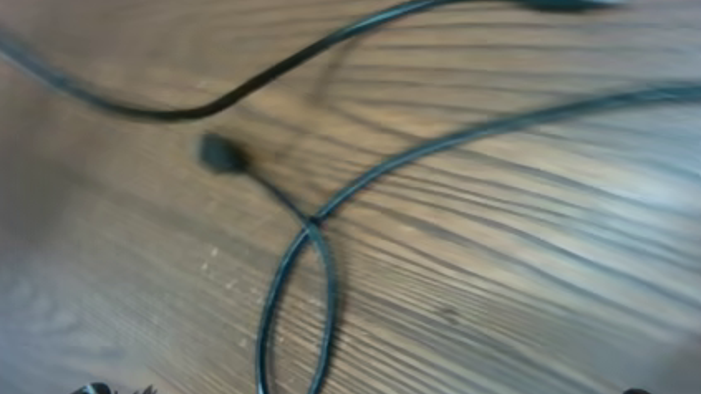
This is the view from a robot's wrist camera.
Need depth of the point at column 562, row 168 from the camera.
About 0.18 m from the camera.

If you stretched a string from the point at column 7, row 96 straight to the point at column 484, row 182, how long would it be?
Roughly 0.39 m.

Estimate, in the real 3D scene, the distance from the point at column 386, row 358 to the point at column 212, row 254.
Around 0.11 m.

How far back from the lens is the point at column 236, row 53?
About 0.27 m.

Length of the straight line joining the point at column 562, row 168 and the point at column 236, row 53?
0.17 m or so.

Camera-to-point at column 653, row 75 range?
The camera is 0.16 m from the point at column 653, row 75.

